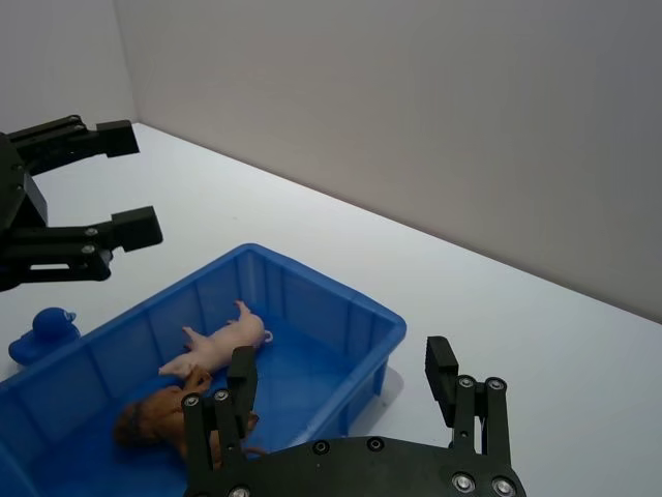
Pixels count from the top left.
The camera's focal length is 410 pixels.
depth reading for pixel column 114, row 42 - 0.766 metres
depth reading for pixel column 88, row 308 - 0.420 metres
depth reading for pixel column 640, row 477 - 0.290 metres
